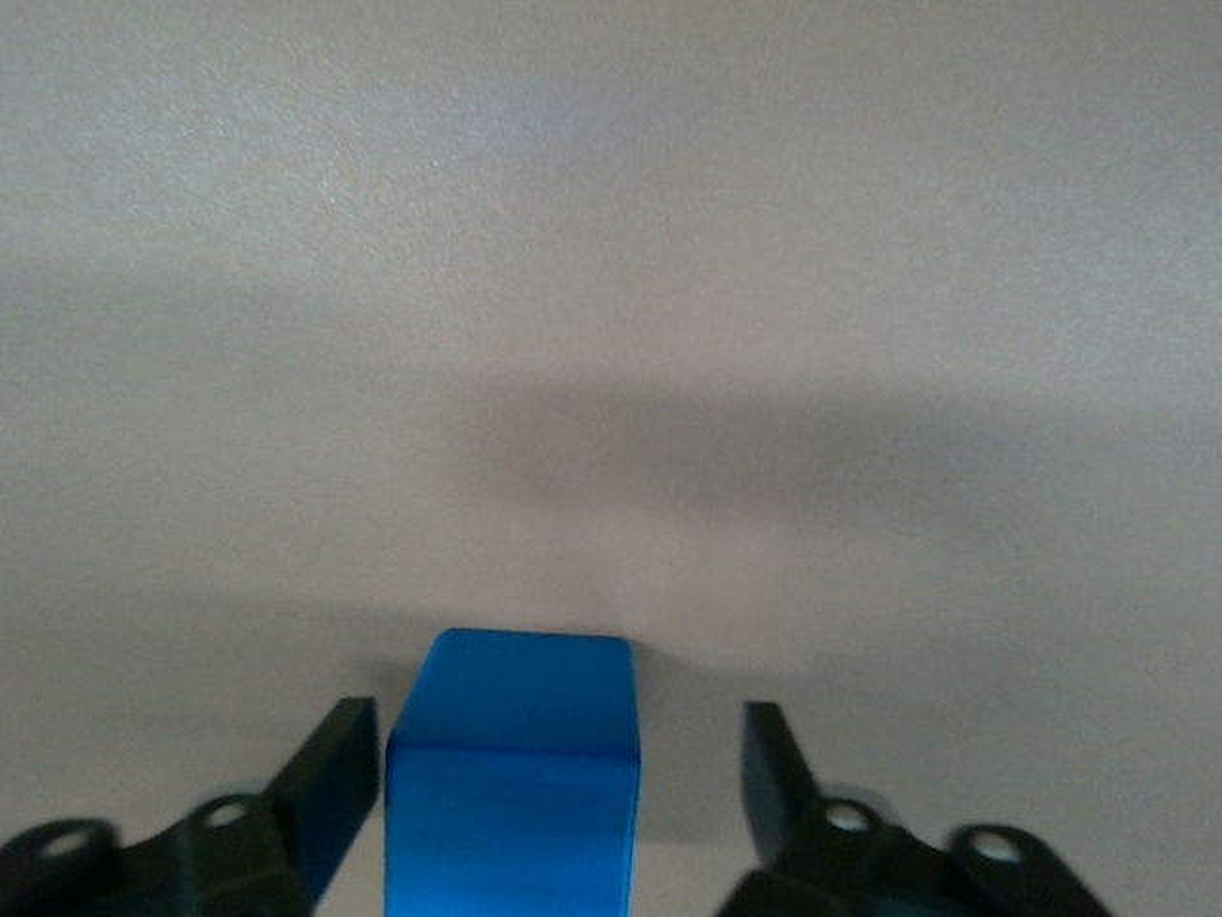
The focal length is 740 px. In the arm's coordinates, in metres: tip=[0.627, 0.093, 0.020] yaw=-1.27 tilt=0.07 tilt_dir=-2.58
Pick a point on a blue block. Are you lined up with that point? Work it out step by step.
Blue block: pixel (510, 765)
Spot straight below the gripper: (567, 730)
Gap right in the image ≈ -0.010 m
Gap up in the image ≈ 0.009 m (measured in the arm's xy plane; from this camera angle, the point appears below the landing spot)
Image right, in the arm's axes = (cos(yaw), sin(yaw)) = (cos(-1.27), sin(-1.27)) = (0.296, -0.955)
Image up, in the arm's axes = (-sin(yaw), cos(yaw)) = (0.955, 0.296)
Move = gap right · image right + gap up · image up = -0.010 · (0.296, -0.955) + 0.009 · (0.955, 0.296) = (0.006, 0.012) m
Target = tip + move = (0.627, 0.093) + (0.006, 0.012) = (0.633, 0.105) m
Length of the move = √(0.006² + 0.012²) = 0.013 m
Lined up (within 0.02 m)? 0.013 < 0.02, so yes
